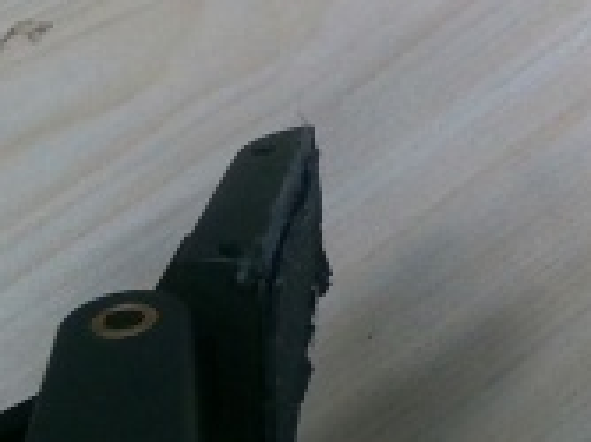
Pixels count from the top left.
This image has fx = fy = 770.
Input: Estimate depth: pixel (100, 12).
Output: 15.4 cm
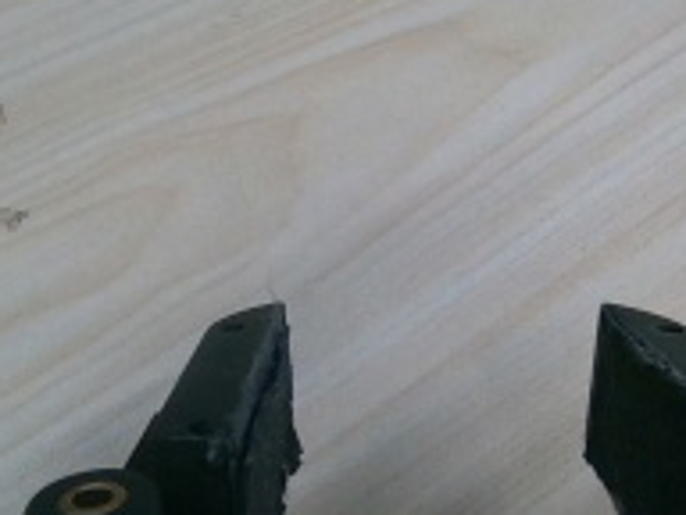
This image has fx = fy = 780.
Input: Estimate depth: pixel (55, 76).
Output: 17.5 cm
